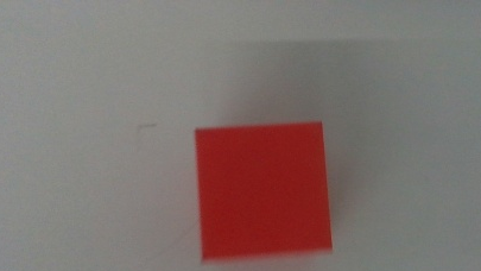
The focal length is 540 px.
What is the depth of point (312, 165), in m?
0.207
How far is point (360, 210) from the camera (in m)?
0.266
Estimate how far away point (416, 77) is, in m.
0.278
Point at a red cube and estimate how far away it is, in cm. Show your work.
Location: (263, 174)
Endpoints: (259, 126), (267, 253)
Apparent span = sqrt((267 - 259)^2 + (253 - 126)^2) = 127 px
Real span: about 4.8 cm
Depth = focal length * real span / apparent span = 540 * 4.8 / 127 = 20.4 cm
